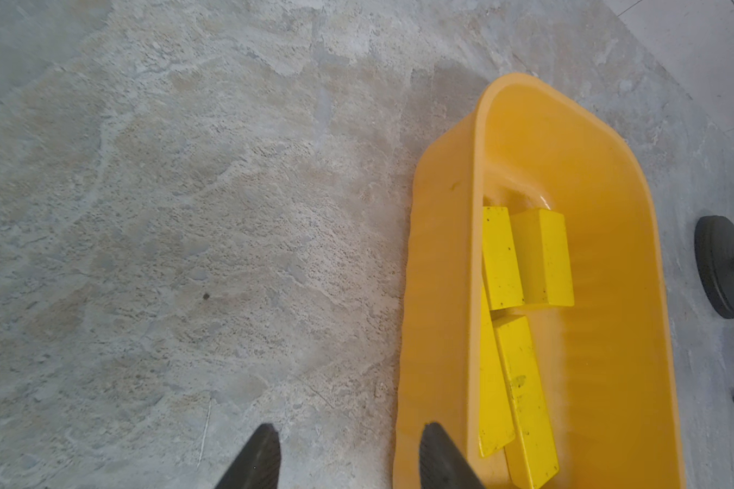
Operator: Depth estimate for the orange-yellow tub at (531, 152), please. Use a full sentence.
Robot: The distance from the camera to the orange-yellow tub is 24.5 centimeters.
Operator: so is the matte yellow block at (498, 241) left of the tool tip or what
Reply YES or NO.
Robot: NO
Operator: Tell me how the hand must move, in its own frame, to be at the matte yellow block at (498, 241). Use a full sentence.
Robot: Move 9.0 centimeters to the right, 2.1 centimeters down and 13.5 centimeters forward.
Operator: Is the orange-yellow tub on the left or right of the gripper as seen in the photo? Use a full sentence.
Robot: To grasp the orange-yellow tub, the jaws have to slide right.
